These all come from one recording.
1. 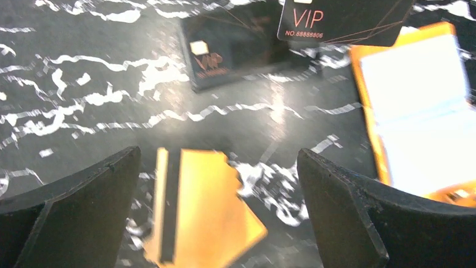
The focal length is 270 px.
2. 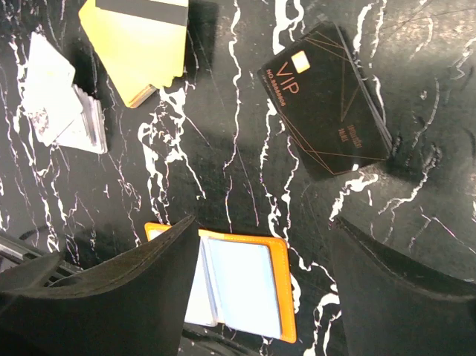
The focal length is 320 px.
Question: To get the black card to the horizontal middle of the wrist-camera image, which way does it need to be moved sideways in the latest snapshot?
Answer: left

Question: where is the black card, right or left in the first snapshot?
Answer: right

